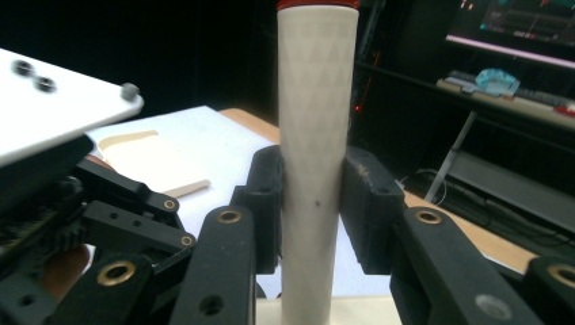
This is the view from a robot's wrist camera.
### Distance, the dustpan near (156, 163) to the table near (204, 136)? (in millimetres) Just the number.
124

### Please report the distance between the lens and the brush near (315, 169). (in millimetres) Just the number.
93

### Give me the depth of the dustpan near (156, 163). (in millimetres) Just the number.
445

### what depth is pixel (522, 252) at
(in millimetres) Just the number.
431

### What's the camera depth reading for the table near (204, 136)? (in millimetres) Just the number.
550

### Depth estimate for pixel (178, 72), please. (in millimetres) Just the number.
1327

### Does the camera see pixel (553, 113) at a greater distance than pixel (488, 215)? Yes or no?
No.

### Is the distance from the camera to pixel (495, 187) smaller than the distance from the camera to pixel (56, 260)? Yes or no?
No.

